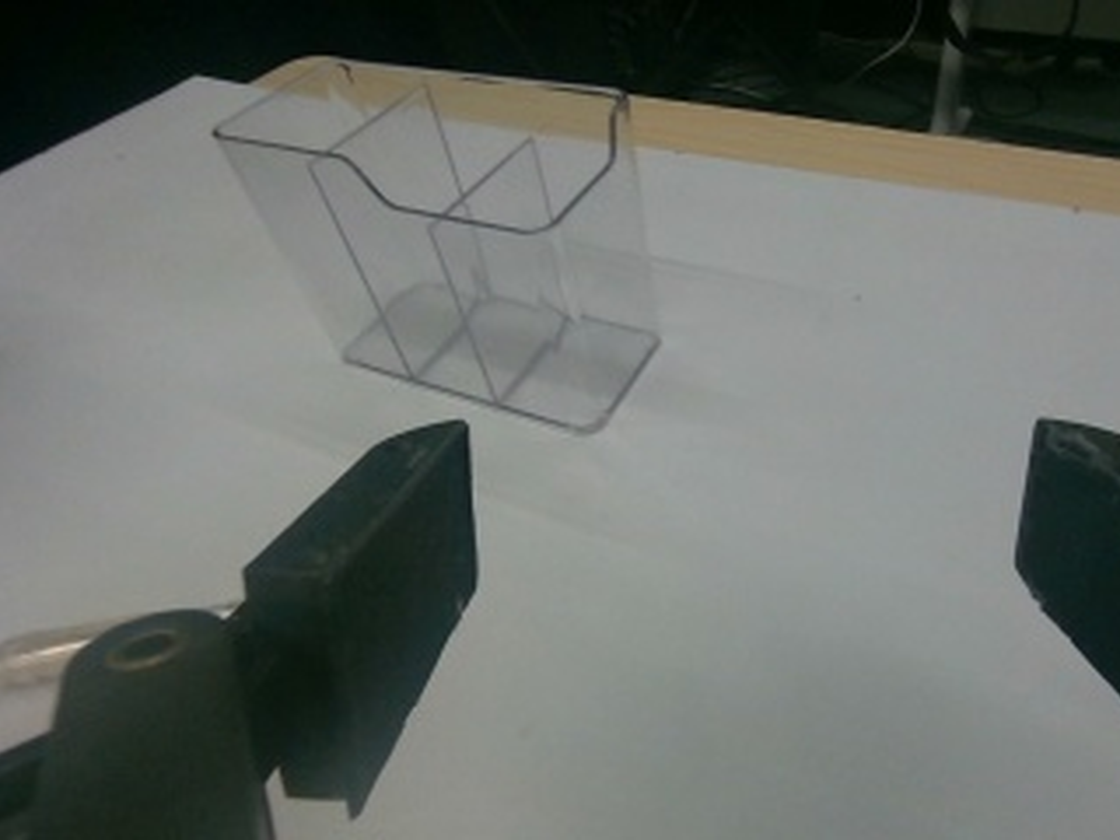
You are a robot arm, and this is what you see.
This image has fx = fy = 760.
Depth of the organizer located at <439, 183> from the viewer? 292 millimeters.
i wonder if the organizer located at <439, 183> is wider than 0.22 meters No.
